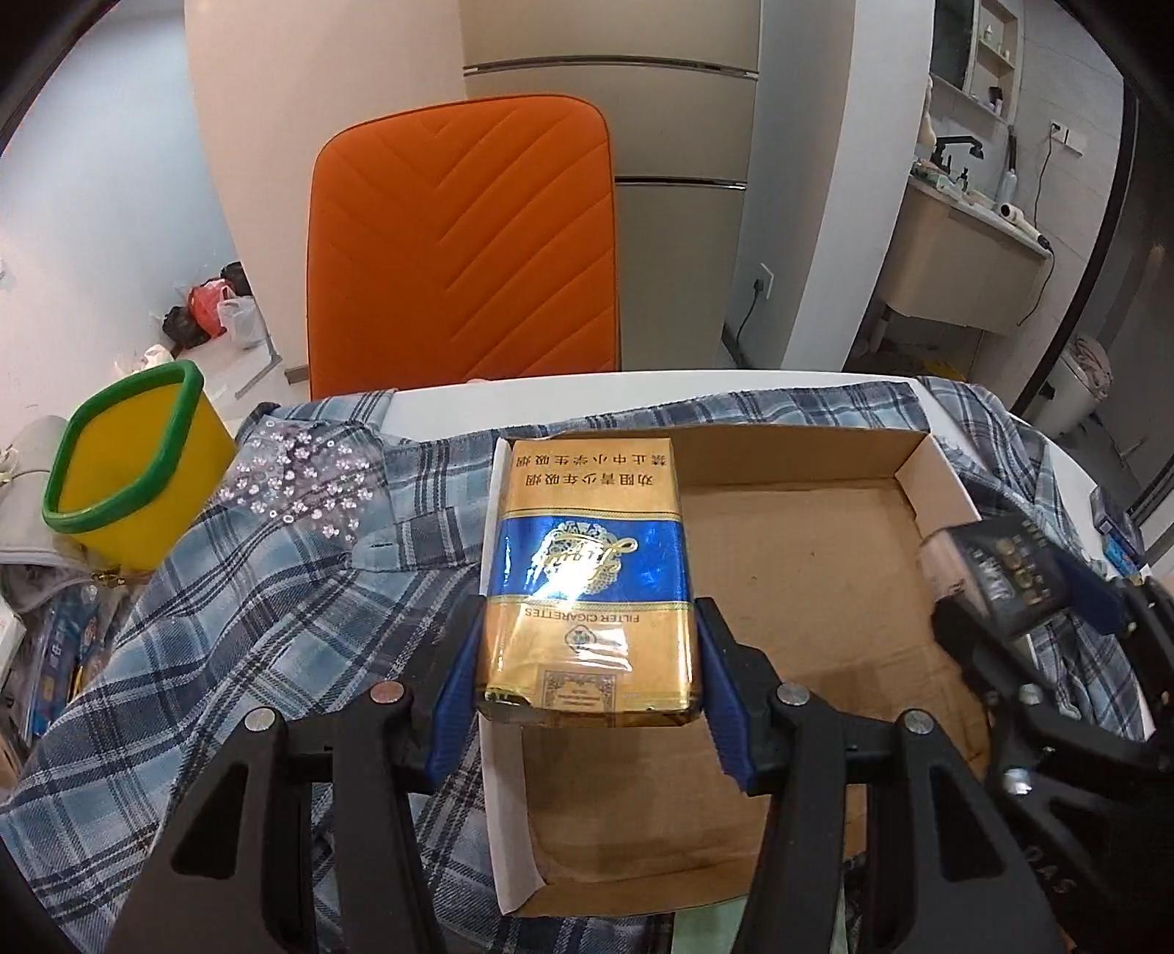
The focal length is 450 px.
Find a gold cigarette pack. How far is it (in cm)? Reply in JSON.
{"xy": [588, 610], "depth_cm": 10.3}
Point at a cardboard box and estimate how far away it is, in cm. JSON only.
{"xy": [805, 525], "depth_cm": 21.3}
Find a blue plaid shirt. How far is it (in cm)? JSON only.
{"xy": [291, 614], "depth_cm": 16.0}
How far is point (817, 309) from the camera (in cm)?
101.4
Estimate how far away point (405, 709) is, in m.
0.070
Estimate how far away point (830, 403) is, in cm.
28.1
